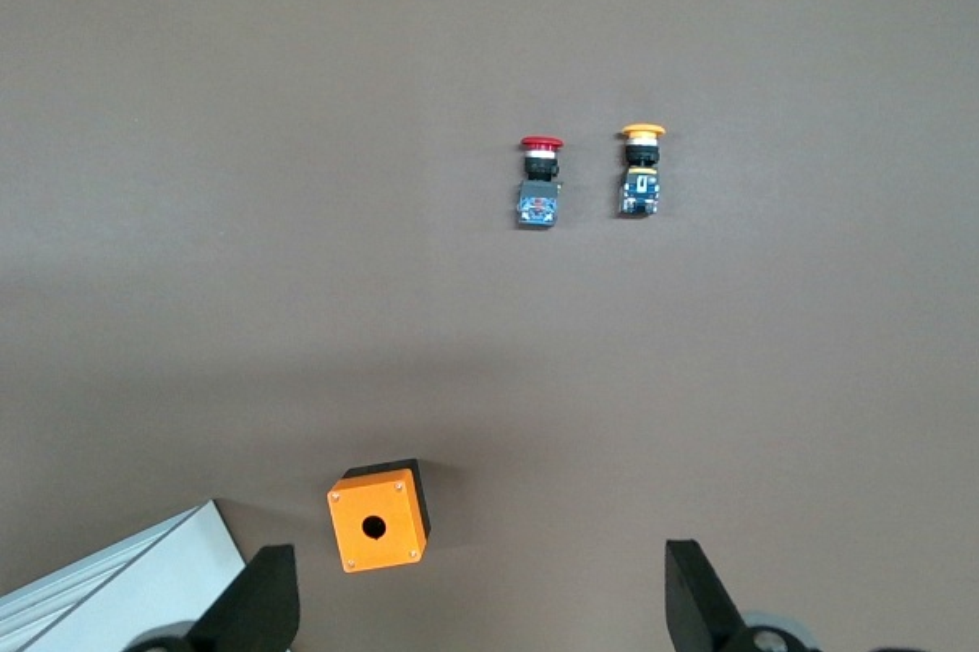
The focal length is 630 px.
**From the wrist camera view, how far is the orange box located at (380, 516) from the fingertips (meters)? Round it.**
0.43 m

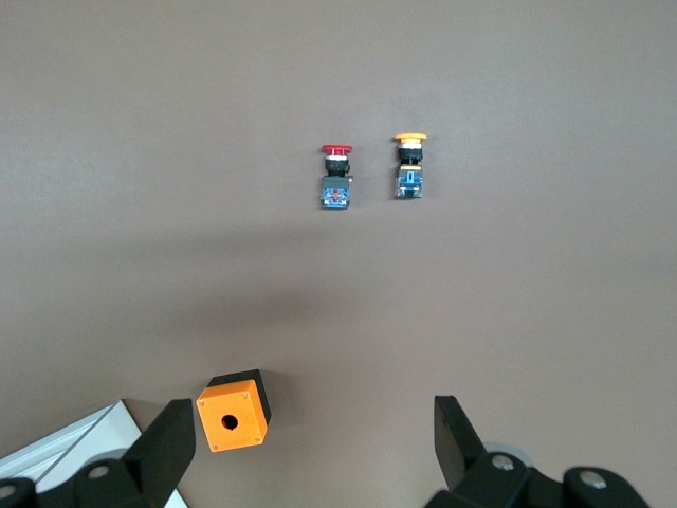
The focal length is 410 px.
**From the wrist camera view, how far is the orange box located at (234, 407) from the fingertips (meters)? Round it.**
0.41 m

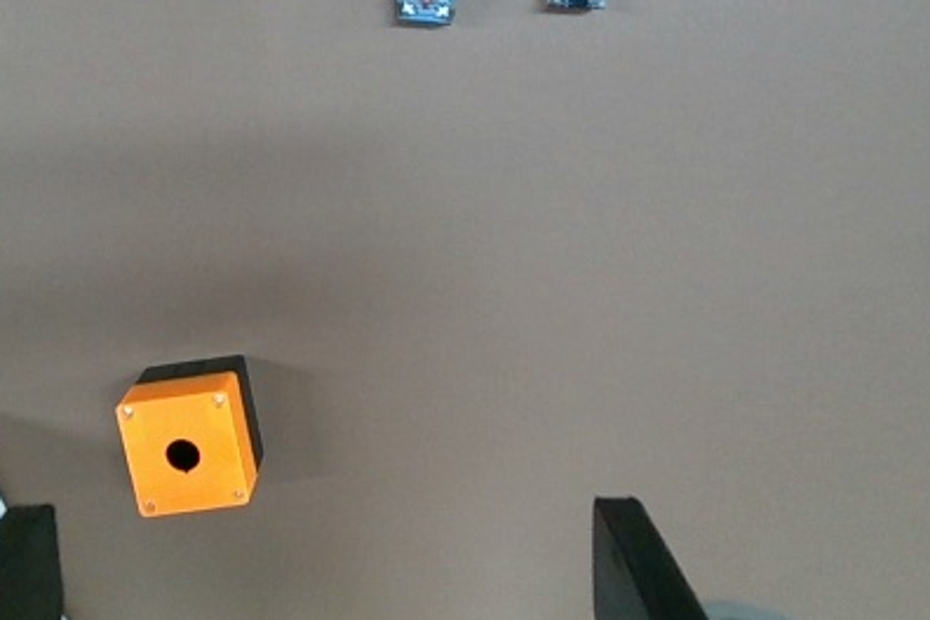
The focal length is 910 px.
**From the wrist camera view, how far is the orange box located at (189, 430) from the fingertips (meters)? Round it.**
0.43 m

